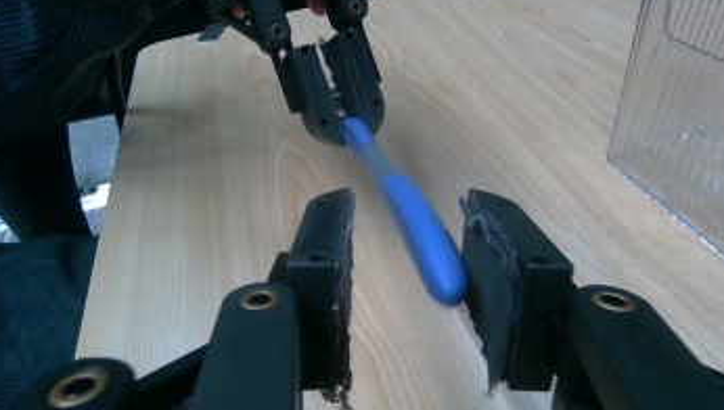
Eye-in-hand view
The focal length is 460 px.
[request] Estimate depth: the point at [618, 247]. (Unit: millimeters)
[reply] 228 mm from the camera.
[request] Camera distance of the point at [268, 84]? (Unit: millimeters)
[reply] Roughly 398 mm from the viewpoint.
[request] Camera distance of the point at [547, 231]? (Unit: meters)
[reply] The depth is 0.241 m.
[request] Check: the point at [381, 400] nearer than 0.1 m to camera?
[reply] No.
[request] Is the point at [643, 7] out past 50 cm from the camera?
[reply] No.
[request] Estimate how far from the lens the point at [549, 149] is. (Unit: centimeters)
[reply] Its depth is about 29.1 cm.
